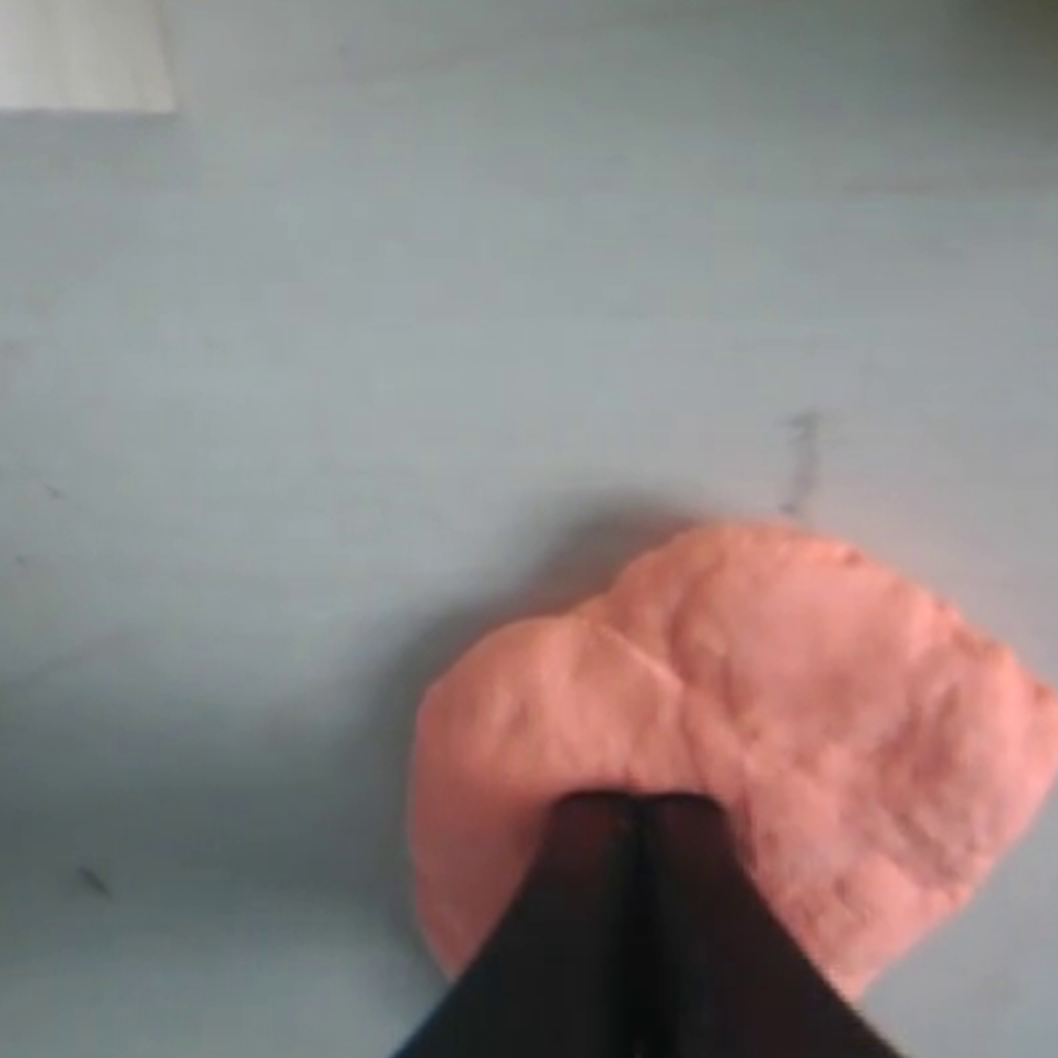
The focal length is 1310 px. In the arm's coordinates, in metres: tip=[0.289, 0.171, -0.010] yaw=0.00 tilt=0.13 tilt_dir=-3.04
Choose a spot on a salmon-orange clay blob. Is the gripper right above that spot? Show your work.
Salmon-orange clay blob: at (755, 667)
Going straight down, the gripper lands at: (652, 840)
Gap right in the image: about 0.009 m
Gap up in the image: about 0.023 m
Image right, in the arm's axes = (cos(yaw), sin(yaw)) = (cos(0.00), sin(0.00)) = (1.000, 0.000)
Image up, in the arm's axes = (-sin(yaw), cos(yaw)) = (0.000, 1.000)
Move = gap right * image right + gap up * image up = 0.009 * (1.000, 0.000) + 0.023 * (0.000, 1.000) = (0.009, 0.023) m
New position = tip + move = (0.289, 0.171) + (0.009, 0.023) = (0.298, 0.194) m
Distance to move = sqrt(0.009^2 + 0.023^2) = 0.025 m
Lined up (within 0.02 m)? 0.025 >= 0.02, so no
